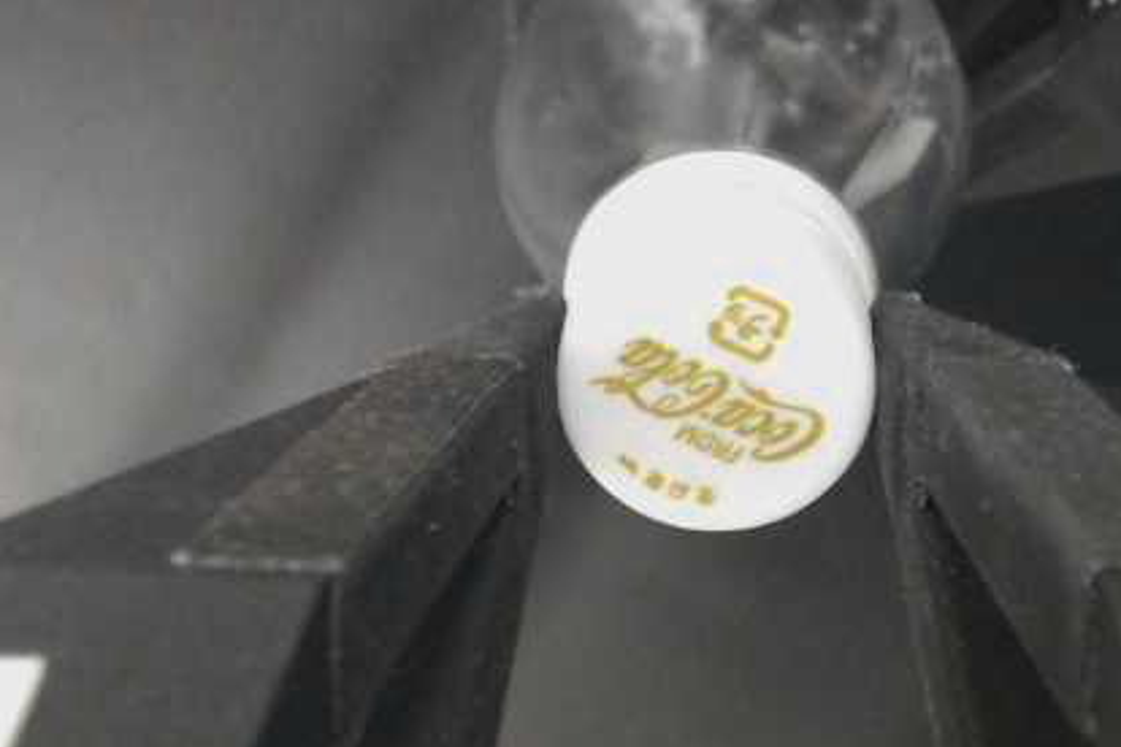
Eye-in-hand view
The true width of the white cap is 0.027 meters.
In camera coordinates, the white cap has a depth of 0.156 meters.
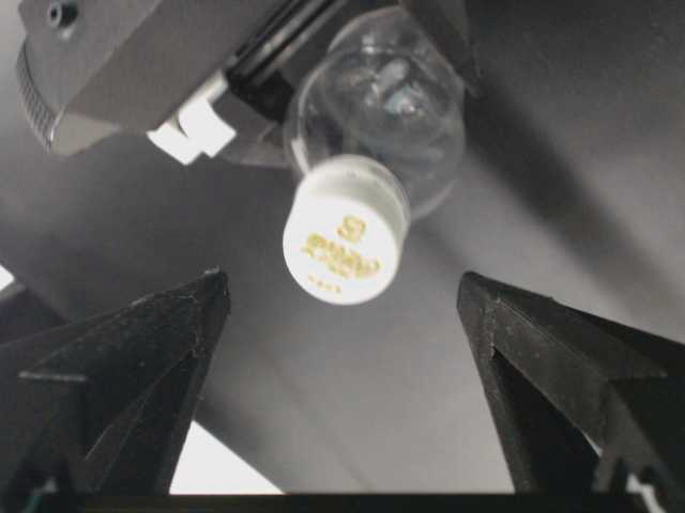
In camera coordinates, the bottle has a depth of 0.227 meters.
